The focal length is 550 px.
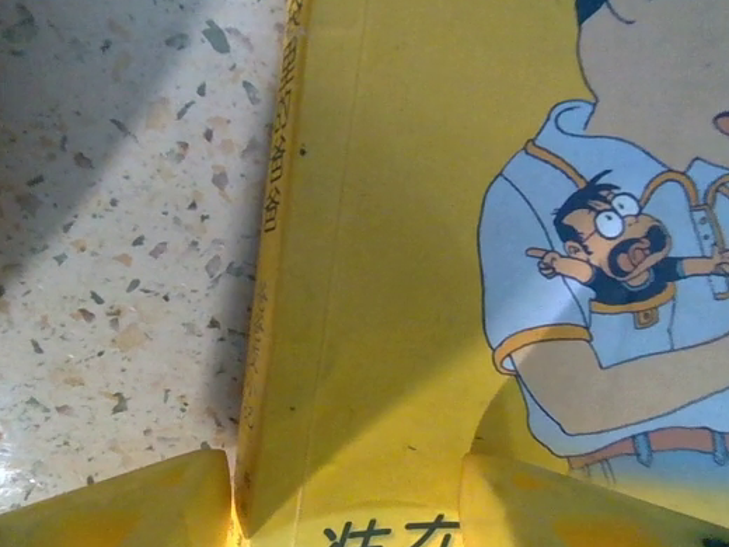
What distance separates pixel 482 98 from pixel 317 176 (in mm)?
27

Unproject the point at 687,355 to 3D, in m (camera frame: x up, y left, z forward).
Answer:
(-0.014, -0.055, 0.095)

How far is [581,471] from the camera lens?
0.094m

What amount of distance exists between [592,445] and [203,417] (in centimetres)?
6.7

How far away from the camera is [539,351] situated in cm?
8.9

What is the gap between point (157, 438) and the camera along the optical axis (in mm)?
91

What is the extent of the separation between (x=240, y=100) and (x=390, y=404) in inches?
2.11

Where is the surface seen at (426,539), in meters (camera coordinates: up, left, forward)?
(-0.045, -0.010, 0.091)

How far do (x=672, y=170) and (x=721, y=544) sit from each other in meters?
0.055

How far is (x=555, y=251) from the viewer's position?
87mm

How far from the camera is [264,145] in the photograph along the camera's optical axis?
89 millimetres

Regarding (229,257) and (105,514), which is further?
(229,257)

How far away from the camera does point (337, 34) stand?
0.248 feet

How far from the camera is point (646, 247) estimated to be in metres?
0.091

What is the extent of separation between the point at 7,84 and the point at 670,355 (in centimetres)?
11.2

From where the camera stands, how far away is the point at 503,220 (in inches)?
3.34

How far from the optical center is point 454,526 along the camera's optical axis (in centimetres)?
9.2

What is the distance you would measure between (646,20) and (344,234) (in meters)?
0.058

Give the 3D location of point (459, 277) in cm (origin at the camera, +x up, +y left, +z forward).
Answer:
(-0.1, -1.4, 8.4)
